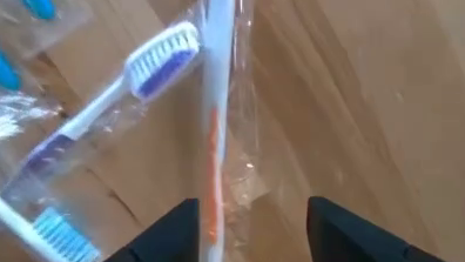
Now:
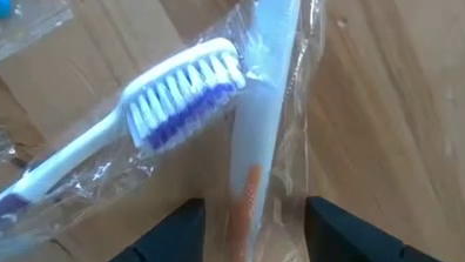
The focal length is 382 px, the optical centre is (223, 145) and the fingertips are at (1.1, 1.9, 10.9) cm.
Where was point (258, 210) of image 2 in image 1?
[220, 138]
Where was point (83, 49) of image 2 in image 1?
[101, 36]
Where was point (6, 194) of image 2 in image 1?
[57, 134]
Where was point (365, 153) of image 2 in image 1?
[300, 98]
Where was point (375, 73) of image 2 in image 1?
[301, 41]
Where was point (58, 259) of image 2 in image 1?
[90, 179]
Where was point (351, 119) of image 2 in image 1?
[286, 74]
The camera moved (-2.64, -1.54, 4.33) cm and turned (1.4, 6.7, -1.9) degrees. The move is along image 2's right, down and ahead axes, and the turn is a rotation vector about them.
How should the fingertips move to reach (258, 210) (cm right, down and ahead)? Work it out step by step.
Same point in image 1: (220, 138)
Lens distortion: small
Without the rotation = (220, 138) rotated by (-1.4, -6.7, 1.9) degrees = (175, 146)
Parallax in x = 175 - 258 = -83 px
Pixels from centre = 175 - 223 = -48 px
Depth = (focal length * move right - pixels from centre * move ahead) / parallax = (382 * (-2.64) - (-48) * 4.33) / (-83) = (-1008.48 - (-207.84)) / (-83) = -800.64 / (-83) = 9.6 cm
Right of the camera = (x - centre x) * depth / focal length = (258 - 223) * 9.6 / 382 = 0.9 cm
Down from the camera = (y - centre y) * depth / focal length = (210 - 145) * 9.6 / 382 = 1.6 cm
From the fingertips = (right, down, depth) - fingertips = (0.9, 1.6, 9.6) - (1.1, 1.9, 10.9) = (-0.2, -0.3, -1.3) cm
Between the fingers? yes
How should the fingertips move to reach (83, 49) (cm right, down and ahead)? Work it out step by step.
Same point in image 1: (101, 36)
Lens distortion: small
Without the rotation = (101, 36) rotated by (-1.4, -6.7, 1.9) degrees = (54, 36)
Parallax in x = 54 - 83 = -29 px
Pixels from centre = 54 - 223 = -169 px
Depth = (focal length * move right - pixels from centre * move ahead) / parallax = (382 * (-2.64) - (-169) * 4.33) / (-29) = (-1008.48 - (-731.77)) / (-29) = -276.71 / (-29) = 9.5 cm
Right of the camera = (x - centre x) * depth / focal length = (83 - 223) * 9.5 / 382 = -3.5 cm
Down from the camera = (y - centre y) * depth / focal length = (49 - 145) * 9.5 / 382 = -2.4 cm
From the fingertips = (right, down, depth) - fingertips = (-3.5, -2.4, 9.5) - (1.1, 1.9, 10.9) = (-4.6, -4.3, -1.4) cm
Between the fingers? no
